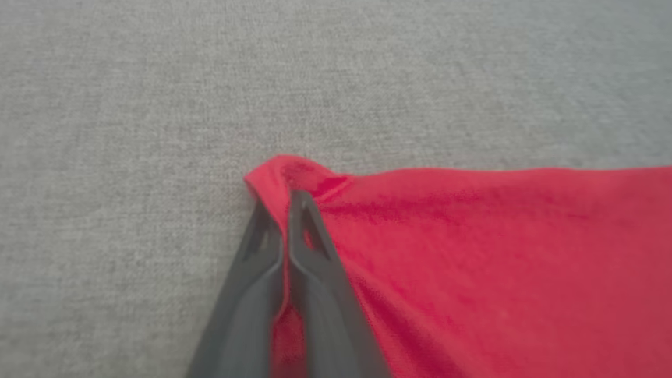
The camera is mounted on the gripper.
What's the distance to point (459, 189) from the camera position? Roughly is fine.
11 centimeters

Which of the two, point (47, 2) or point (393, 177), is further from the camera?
point (47, 2)

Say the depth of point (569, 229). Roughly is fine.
11 centimeters

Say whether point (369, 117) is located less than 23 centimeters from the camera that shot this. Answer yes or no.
yes

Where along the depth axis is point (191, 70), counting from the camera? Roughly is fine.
12 centimeters

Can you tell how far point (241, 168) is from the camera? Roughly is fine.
10 centimeters

